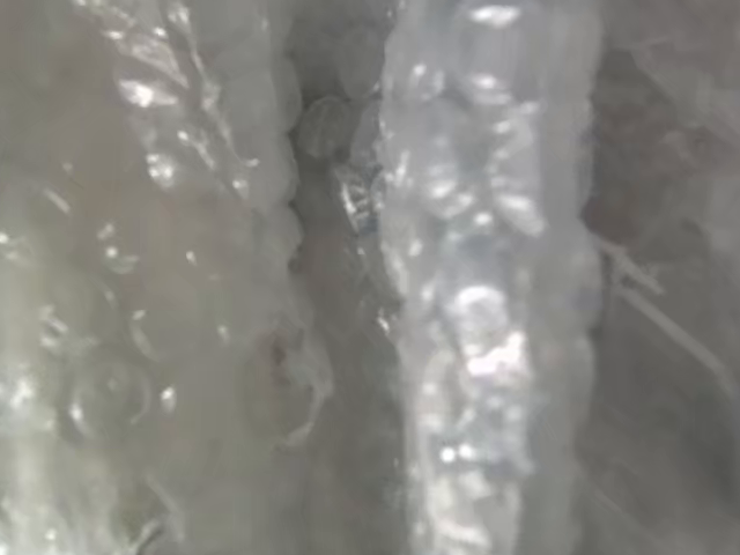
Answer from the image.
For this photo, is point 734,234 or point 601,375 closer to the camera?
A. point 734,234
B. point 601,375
A. point 734,234
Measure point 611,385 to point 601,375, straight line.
2 mm
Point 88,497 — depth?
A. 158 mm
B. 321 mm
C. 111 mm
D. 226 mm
C. 111 mm
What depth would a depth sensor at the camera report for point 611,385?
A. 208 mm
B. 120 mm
B. 120 mm
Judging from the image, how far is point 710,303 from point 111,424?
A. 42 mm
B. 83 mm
B. 83 mm
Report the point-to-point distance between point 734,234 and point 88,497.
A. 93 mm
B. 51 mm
A. 93 mm
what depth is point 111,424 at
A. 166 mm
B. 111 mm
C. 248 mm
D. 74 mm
B. 111 mm
